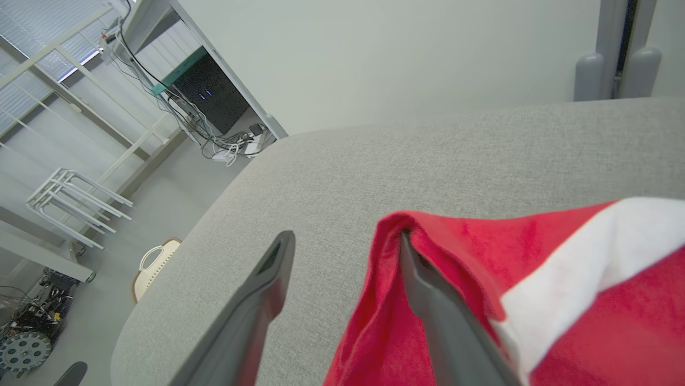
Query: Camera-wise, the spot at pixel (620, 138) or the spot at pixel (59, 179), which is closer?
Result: The spot at pixel (620, 138) and the spot at pixel (59, 179) differ in depth, and the closer of them is the spot at pixel (620, 138).
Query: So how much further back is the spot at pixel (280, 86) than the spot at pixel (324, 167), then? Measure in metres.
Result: Compared with the spot at pixel (324, 167), the spot at pixel (280, 86) is farther from the lens by 0.53 meters.
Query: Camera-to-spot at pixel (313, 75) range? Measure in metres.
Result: The z-distance from the camera to the spot at pixel (313, 75) is 0.79 meters.
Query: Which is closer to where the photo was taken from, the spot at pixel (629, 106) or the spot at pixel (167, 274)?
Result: Between the spot at pixel (629, 106) and the spot at pixel (167, 274), the one closer to the camera is the spot at pixel (629, 106).
